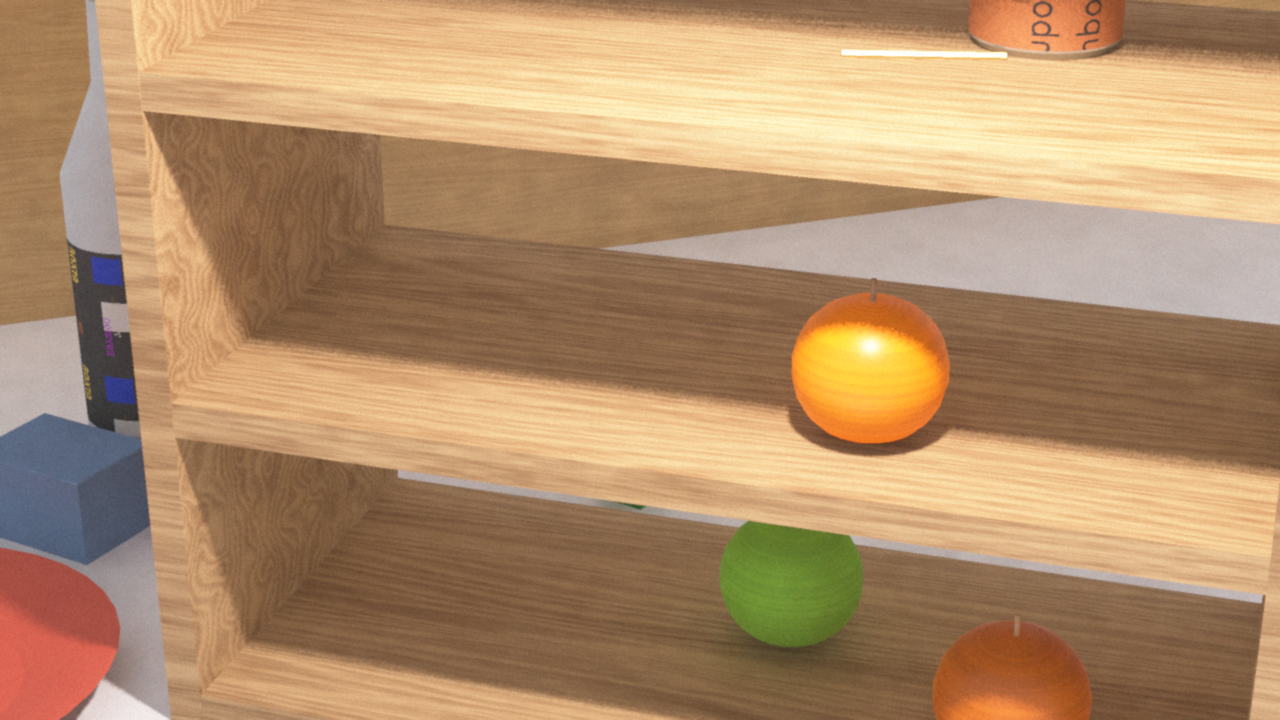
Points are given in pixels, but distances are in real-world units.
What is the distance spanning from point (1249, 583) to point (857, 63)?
0.875 feet

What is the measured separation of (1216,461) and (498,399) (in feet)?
1.024

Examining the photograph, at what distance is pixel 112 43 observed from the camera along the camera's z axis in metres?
0.924

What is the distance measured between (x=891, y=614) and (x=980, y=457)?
20.1cm

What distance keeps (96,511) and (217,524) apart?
177 mm

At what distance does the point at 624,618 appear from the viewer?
3.656 ft

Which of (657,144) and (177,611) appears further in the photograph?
(177,611)

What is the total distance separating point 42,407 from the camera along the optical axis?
4.537 feet

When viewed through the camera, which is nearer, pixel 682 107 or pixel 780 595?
pixel 682 107

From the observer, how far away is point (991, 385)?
1.003 m

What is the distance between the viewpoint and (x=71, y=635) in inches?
43.59

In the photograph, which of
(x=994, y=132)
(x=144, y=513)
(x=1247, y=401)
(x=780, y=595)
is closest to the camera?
(x=994, y=132)

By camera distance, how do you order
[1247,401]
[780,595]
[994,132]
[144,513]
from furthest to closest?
[144,513] > [780,595] > [1247,401] > [994,132]

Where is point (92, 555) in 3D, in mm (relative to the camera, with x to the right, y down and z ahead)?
(-296, 106, 1201)

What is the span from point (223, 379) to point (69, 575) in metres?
0.198

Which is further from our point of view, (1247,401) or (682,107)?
(1247,401)

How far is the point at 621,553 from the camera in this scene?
1176mm

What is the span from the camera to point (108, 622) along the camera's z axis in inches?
43.41

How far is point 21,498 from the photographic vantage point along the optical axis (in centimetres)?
120.6

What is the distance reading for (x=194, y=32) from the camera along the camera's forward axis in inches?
38.10

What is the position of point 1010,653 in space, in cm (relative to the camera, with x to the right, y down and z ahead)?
(16.1, 12.8, 96.5)

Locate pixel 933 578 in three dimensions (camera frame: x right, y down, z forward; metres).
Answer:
(0.152, 0.113, 1.150)

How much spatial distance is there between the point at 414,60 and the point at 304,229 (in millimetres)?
184
